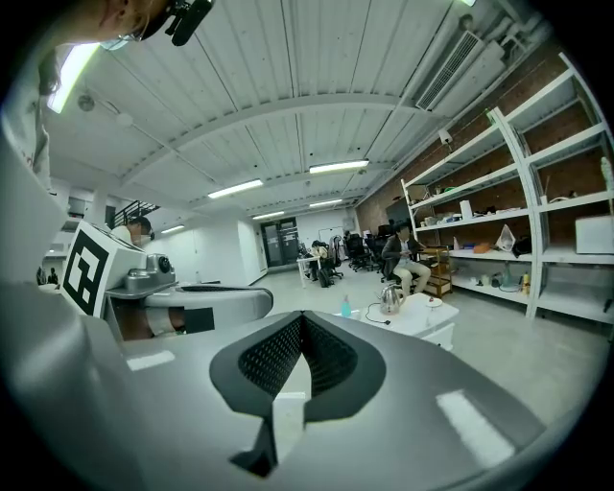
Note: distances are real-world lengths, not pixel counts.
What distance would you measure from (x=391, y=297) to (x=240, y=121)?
7.849ft

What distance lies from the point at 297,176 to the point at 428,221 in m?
2.92

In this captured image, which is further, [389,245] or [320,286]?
[320,286]

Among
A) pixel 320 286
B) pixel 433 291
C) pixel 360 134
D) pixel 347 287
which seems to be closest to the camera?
pixel 433 291

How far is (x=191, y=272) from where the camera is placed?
466.4 cm

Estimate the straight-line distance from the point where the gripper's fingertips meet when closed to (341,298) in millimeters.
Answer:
2707

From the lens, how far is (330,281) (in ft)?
11.36

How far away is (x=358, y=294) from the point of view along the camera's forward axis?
8.303 ft

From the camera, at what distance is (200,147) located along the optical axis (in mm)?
1776

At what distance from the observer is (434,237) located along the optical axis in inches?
93.71

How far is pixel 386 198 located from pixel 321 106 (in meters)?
3.62

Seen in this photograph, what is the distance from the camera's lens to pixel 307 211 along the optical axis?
5.52m

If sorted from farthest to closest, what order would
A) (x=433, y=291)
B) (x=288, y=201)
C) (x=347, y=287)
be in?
(x=288, y=201) > (x=347, y=287) > (x=433, y=291)

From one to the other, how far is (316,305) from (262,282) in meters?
3.48

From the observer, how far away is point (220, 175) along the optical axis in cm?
270.0

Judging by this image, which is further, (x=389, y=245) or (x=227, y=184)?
(x=227, y=184)

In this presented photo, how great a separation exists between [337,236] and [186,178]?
400.3 cm

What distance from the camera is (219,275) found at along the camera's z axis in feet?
15.28

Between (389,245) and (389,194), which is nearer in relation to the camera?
(389,245)

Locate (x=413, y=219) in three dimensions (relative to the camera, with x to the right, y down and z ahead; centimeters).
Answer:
(201.8, -40.5, 228.1)

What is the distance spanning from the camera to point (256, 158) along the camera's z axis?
249.4 cm

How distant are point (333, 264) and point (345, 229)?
2080 millimetres

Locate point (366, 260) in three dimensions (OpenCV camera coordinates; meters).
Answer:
(2.174, 0.678, 4.846)

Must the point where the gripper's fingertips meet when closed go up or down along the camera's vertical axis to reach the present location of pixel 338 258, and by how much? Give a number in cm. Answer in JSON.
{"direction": "down", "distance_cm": 42.9}

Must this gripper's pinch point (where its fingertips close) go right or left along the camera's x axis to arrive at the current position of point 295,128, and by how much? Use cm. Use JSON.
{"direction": "left", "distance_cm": 13.4}

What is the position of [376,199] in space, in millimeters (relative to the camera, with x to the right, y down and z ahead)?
(2577, -1470, 4750)

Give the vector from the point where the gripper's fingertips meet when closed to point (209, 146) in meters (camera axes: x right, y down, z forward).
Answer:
(-1.498, -1.567, 1.716)
